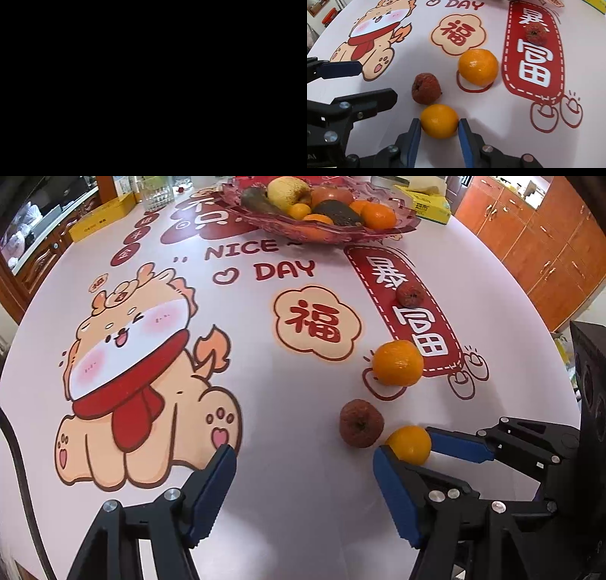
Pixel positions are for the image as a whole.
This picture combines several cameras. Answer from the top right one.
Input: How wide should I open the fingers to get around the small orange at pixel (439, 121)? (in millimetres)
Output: 33 millimetres
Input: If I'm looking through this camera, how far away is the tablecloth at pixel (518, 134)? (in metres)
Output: 0.115 metres
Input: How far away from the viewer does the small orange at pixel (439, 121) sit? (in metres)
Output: 0.110 metres
